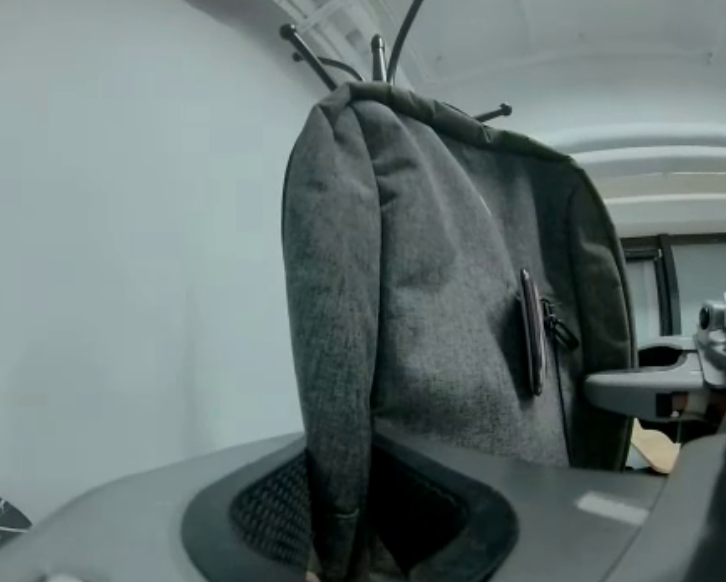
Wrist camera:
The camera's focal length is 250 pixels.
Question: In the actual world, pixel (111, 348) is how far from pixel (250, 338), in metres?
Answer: roughly 0.406 metres

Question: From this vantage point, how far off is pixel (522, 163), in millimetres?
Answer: roughly 199 millimetres

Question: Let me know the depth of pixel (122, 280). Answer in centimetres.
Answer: roughly 51.3 centimetres

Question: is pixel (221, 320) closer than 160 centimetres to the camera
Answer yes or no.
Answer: yes

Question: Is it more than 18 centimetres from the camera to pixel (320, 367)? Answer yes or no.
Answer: no

